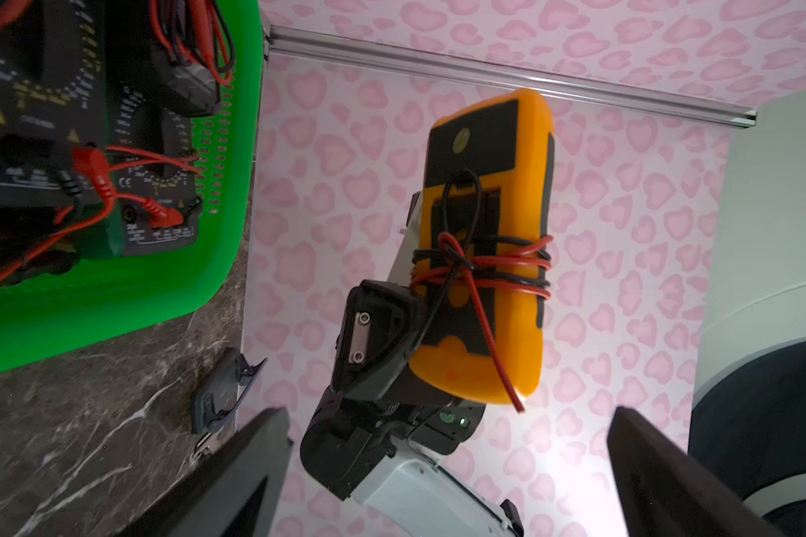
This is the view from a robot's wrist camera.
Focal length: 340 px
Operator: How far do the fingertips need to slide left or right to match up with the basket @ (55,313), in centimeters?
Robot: For the basket @ (55,313): 17.7 centimeters to the left.
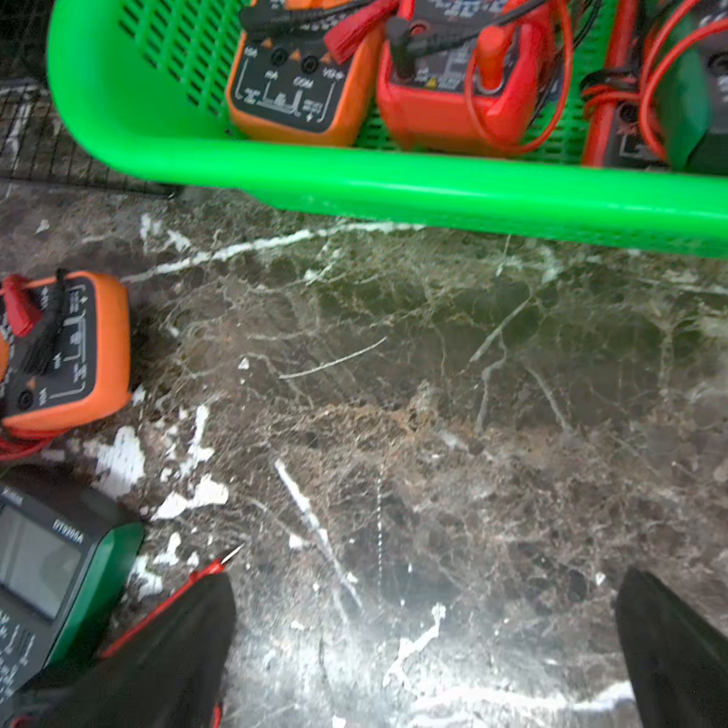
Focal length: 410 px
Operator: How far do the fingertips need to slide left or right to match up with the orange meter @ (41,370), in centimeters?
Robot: For the orange meter @ (41,370): 20.3 centimeters to the left.
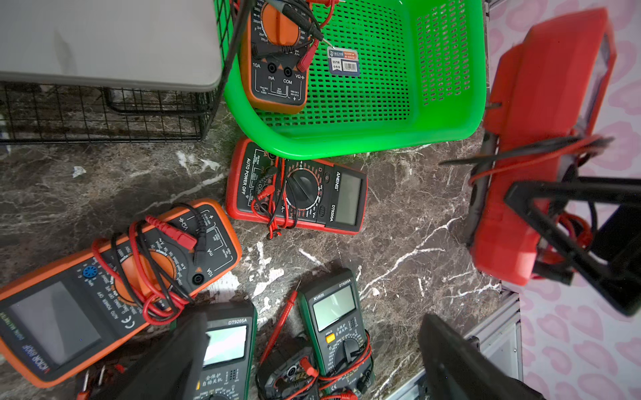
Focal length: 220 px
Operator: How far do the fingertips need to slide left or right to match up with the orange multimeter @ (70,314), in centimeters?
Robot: For the orange multimeter @ (70,314): 18.9 centimeters to the left.
